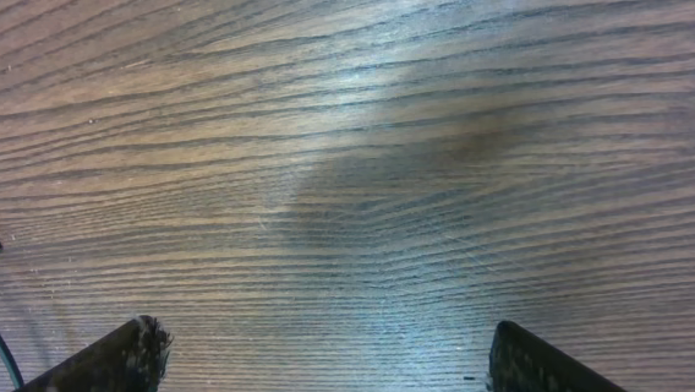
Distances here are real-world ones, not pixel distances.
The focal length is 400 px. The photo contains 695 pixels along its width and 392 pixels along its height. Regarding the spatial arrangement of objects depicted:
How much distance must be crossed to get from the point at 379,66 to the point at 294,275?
0.096 metres

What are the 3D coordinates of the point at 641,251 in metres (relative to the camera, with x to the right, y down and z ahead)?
(0.108, 0.020, 0.148)

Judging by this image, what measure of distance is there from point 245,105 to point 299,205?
47 mm

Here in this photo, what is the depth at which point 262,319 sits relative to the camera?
18.7cm

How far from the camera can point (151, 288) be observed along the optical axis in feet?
0.641

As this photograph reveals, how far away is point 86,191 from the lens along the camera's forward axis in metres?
0.188

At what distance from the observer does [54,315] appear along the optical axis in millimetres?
213

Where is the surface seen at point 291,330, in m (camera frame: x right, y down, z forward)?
(-0.026, 0.063, 0.186)

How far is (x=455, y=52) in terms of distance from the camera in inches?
5.60

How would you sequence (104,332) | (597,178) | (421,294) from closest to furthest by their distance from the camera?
(597,178), (421,294), (104,332)

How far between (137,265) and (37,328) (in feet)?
0.286

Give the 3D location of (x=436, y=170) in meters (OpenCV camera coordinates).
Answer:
(0.034, -0.010, 0.154)

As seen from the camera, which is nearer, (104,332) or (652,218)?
(652,218)

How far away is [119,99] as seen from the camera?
0.564ft

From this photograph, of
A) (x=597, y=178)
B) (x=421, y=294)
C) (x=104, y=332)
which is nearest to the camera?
(x=597, y=178)

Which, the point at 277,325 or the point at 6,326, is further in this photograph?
the point at 6,326

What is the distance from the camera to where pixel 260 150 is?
0.543 ft

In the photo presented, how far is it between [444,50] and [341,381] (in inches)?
5.96

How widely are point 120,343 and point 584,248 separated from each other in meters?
0.154

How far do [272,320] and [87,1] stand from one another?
162 mm

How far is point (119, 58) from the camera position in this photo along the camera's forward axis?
167 millimetres

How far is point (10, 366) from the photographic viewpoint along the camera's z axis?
22.4 cm
